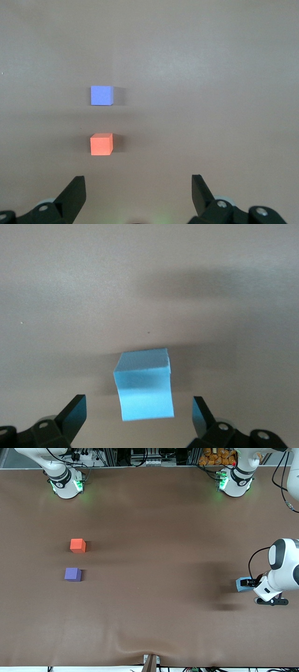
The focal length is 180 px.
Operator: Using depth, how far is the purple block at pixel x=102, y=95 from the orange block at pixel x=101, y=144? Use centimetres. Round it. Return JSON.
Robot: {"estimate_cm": 16}
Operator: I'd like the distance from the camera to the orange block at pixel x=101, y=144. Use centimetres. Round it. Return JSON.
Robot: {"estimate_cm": 59}
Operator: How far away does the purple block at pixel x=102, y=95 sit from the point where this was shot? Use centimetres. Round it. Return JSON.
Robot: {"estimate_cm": 57}
